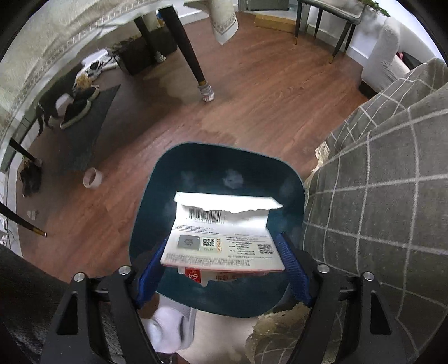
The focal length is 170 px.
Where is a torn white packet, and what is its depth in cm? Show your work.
Position in the image: (224, 221)
Edge pixels: (170, 232), (272, 238)
Size in pixels = √((272 − 170)² + (238 − 232)²) = 102 px
Actual size ≈ 6.9 cm
Distance from the camera = focal length × actual size ÷ size in pixels = 170 × 6.9 ÷ 102 = 11.5 cm
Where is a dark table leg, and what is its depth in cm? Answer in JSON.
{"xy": [191, 53], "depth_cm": 42.9}
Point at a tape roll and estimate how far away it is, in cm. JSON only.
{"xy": [92, 177], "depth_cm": 55.3}
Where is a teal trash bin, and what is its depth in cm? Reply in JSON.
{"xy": [146, 212], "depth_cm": 23.9}
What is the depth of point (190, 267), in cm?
8.9
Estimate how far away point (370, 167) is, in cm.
8.2
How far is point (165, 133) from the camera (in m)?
0.602
